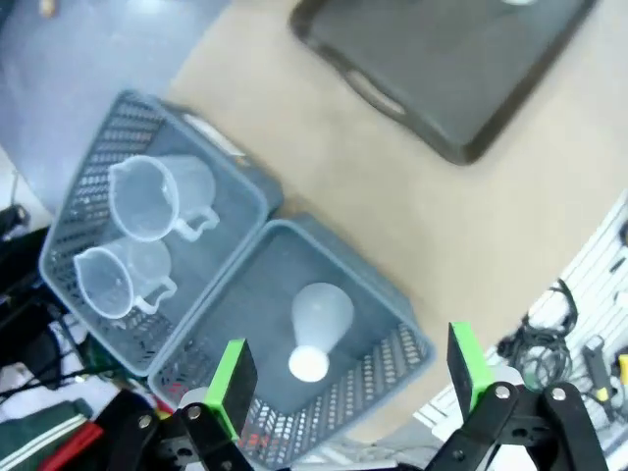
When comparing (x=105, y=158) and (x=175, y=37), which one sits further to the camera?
(x=175, y=37)

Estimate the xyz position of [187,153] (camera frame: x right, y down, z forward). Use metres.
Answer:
(-0.176, -0.120, 0.457)

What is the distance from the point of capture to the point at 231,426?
10.3 centimetres

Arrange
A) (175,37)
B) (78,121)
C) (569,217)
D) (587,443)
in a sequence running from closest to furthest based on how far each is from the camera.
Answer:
1. (587,443)
2. (569,217)
3. (175,37)
4. (78,121)

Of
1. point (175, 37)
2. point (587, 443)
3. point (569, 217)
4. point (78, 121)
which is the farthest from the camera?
point (78, 121)

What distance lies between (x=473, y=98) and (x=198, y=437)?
0.445 m

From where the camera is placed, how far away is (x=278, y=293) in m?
0.487

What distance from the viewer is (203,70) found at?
0.430 meters

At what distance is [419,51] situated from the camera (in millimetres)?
385

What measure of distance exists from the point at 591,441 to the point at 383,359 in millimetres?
387

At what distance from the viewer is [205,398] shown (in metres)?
0.102

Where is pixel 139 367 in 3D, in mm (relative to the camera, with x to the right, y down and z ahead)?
(-237, 169, 416)

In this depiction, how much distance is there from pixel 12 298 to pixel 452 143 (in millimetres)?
1425

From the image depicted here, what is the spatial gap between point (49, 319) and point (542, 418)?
1.692 metres

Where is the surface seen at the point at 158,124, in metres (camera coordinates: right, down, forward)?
(-0.218, -0.161, 0.441)

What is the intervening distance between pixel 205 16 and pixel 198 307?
1370 mm

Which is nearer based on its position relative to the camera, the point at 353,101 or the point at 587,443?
the point at 587,443

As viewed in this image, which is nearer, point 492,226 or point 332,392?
point 492,226

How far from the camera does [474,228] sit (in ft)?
1.426

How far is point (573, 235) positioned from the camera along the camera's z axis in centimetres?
41.5

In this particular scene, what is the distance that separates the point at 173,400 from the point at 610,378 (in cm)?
85.3

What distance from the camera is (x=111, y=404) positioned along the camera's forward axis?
122.8 cm

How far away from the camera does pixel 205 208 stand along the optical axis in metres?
0.431
